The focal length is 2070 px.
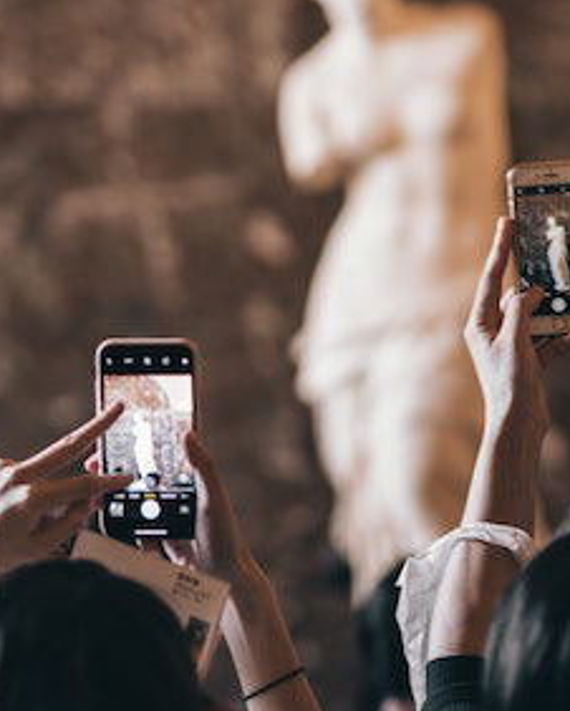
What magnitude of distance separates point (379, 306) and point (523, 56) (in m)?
1.73

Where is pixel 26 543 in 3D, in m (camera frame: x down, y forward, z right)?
(0.14, 1.58, -0.20)

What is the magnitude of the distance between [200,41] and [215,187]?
537mm

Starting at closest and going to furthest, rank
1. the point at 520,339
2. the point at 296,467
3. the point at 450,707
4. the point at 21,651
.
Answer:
the point at 21,651 → the point at 450,707 → the point at 520,339 → the point at 296,467

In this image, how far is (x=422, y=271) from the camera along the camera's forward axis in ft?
21.0

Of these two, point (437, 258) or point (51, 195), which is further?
point (51, 195)

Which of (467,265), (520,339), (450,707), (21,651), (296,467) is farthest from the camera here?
(296,467)

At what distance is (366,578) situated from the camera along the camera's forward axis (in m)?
6.41

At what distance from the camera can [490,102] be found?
652cm

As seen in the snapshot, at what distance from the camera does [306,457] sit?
24.7 feet

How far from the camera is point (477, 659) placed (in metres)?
1.57

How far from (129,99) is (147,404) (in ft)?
19.3

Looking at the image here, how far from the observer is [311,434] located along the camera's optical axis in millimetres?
7528

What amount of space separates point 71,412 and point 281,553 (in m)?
0.92

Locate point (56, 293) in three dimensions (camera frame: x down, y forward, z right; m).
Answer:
(-0.22, 7.54, -0.82)

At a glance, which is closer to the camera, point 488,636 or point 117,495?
point 488,636

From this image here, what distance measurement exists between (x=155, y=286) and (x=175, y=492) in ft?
19.1

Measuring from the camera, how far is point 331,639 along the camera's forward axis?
7444 mm

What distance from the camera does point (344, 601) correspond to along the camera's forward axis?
24.2 feet

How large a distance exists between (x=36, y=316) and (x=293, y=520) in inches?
46.6

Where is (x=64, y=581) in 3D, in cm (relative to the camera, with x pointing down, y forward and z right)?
(14, 133, -14)

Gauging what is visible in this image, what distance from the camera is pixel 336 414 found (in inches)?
259

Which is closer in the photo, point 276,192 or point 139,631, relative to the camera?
point 139,631
